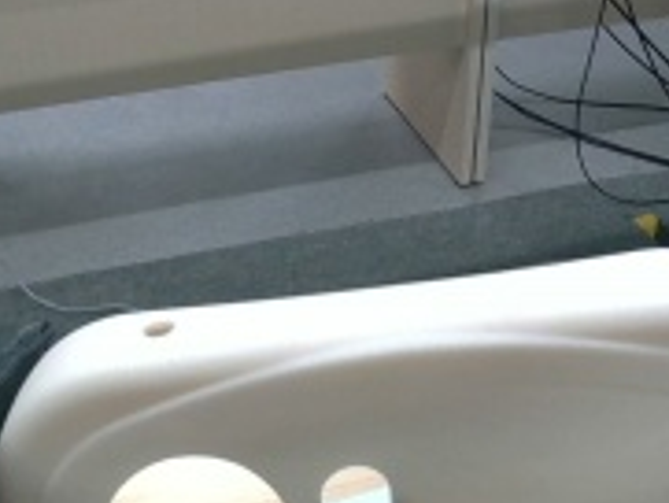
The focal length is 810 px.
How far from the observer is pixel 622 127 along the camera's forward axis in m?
1.984

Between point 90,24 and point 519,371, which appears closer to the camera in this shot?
point 519,371

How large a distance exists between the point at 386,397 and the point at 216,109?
219.3 centimetres

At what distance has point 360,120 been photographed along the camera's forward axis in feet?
6.923

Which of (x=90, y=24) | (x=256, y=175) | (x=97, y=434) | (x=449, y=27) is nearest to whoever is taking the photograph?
(x=97, y=434)

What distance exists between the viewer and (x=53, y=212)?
5.936 ft

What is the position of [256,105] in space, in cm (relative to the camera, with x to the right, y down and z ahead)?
(-21.1, -39.3, 220.9)

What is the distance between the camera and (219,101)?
224.8cm

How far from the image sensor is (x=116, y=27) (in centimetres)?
144.1

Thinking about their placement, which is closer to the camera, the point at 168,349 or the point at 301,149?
the point at 168,349

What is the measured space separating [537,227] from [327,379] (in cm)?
163.5

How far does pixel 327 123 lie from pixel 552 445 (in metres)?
2.057

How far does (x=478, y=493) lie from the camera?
0.262ft

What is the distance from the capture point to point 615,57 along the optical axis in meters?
2.055

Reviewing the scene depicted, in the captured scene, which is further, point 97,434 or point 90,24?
point 90,24

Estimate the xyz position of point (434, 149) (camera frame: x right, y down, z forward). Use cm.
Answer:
(23.5, -23.7, 191.7)

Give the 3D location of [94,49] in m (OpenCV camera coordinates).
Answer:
(-0.429, -0.358, 1.453)

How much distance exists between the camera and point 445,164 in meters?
1.887

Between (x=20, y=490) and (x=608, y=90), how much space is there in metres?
2.179

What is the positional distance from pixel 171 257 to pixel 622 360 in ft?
5.254

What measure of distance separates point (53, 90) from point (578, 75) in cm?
137.3

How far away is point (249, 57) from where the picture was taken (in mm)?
1537

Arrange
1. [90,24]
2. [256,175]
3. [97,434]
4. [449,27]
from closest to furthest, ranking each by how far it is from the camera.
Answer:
1. [97,434]
2. [90,24]
3. [449,27]
4. [256,175]
